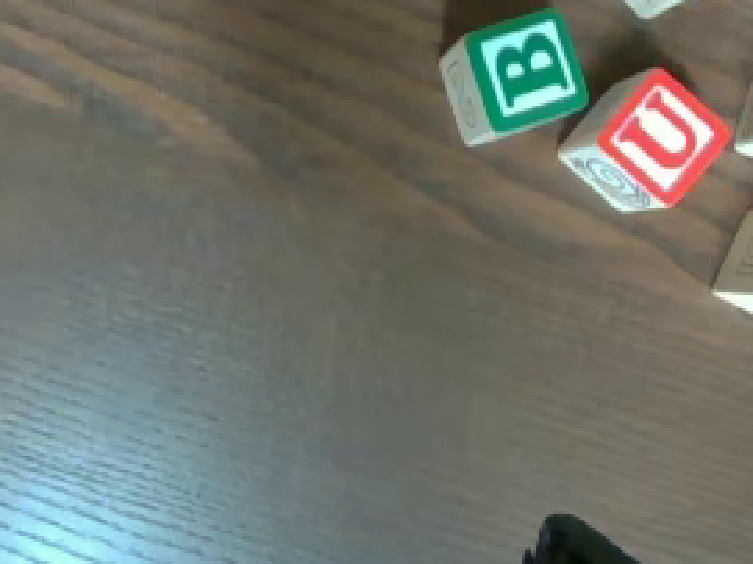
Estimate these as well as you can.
Does a 2.1 cm opening suffice to grasp the red-faced cube at (646, 145) across its width? (Y/N)
N
Along the viewing direction, how far away is the red-faced cube at (646, 145)? (Unit: centimetres) Digits only.
26
